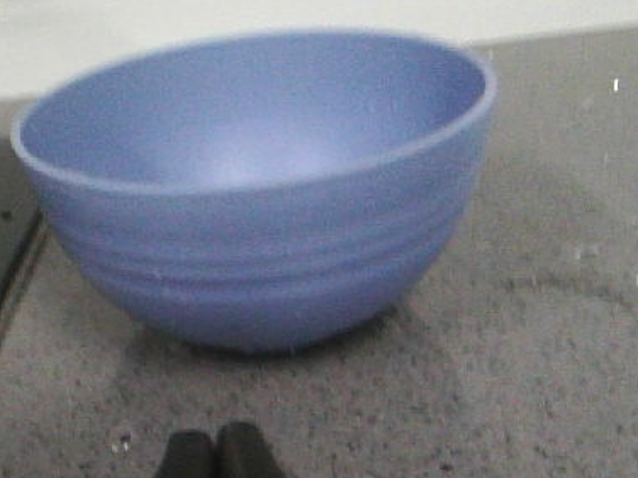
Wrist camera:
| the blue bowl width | 12.0cm |
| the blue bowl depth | 19.5cm |
